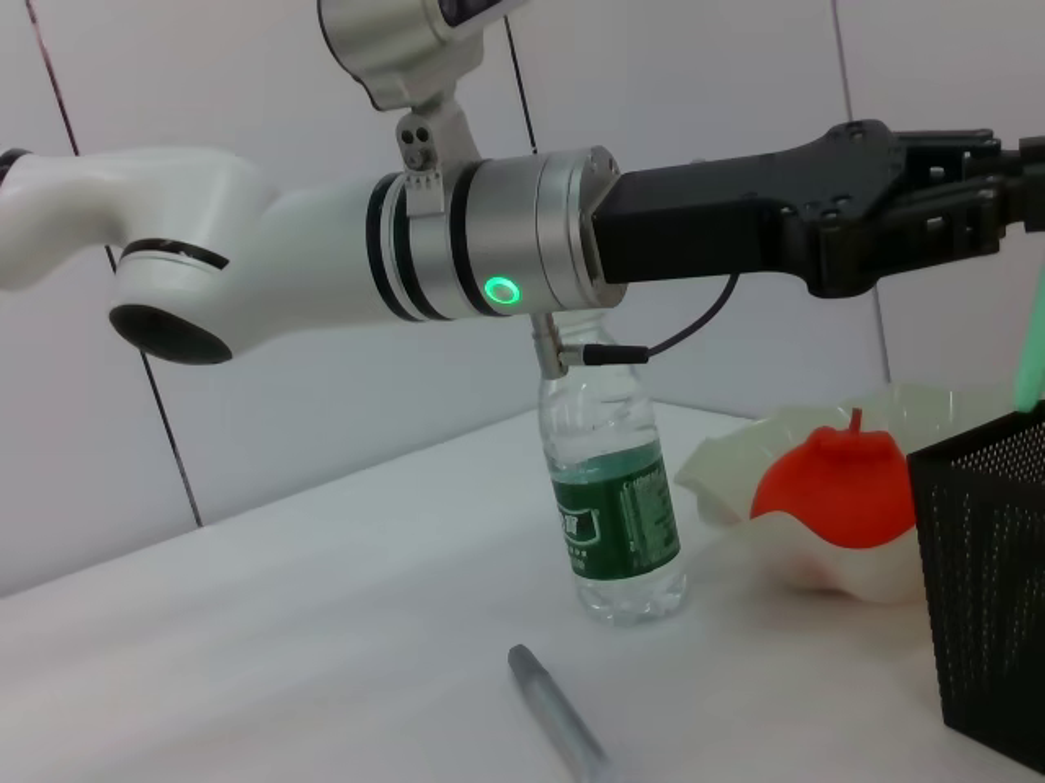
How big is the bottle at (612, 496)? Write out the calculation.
True size ≈ 13.4 cm
Edge pixels: (585, 368), (639, 621)
Size in pixels = √((639 − 585)² + (621 − 368)²) = 259 px
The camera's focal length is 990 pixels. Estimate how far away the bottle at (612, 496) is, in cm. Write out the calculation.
Depth = focal length × true size / size in pixels = 990 × 13.4 / 259 = 51.2 cm
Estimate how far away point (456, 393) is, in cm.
96.8
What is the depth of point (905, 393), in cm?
60.1
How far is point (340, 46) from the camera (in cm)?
34.6
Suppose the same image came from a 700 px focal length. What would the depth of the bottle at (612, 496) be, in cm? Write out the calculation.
Depth = focal length × true size / size in pixels = 700 × 13.4 / 259 = 36.2 cm
